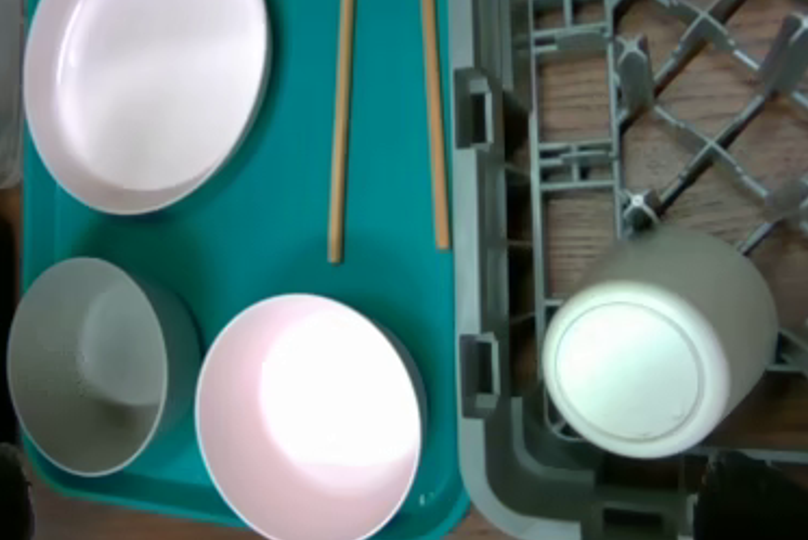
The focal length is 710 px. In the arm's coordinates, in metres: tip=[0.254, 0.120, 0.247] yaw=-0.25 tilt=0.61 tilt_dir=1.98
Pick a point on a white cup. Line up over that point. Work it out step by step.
White cup: at (657, 354)
Spot straight below the gripper: (538, 355)
Error right in the image: about 0.036 m
Error up in the image: about 0.004 m
Image right, in the arm's axes = (cos(yaw), sin(yaw)) = (cos(-0.25), sin(-0.25)) = (0.969, -0.247)
Image up, in the arm's axes = (-sin(yaw), cos(yaw)) = (0.247, 0.969)
Move = error right * image right + error up * image up = 0.036 * (0.969, -0.247) + 0.004 * (0.247, 0.969) = (0.036, -0.005) m
Target = tip + move = (0.254, 0.120) + (0.036, -0.005) = (0.290, 0.115) m
Distance to move = sqrt(0.036^2 + (-0.005)^2) = 0.036 m
Lined up before moving (within 0.02 m)? 0.036 >= 0.02, so no
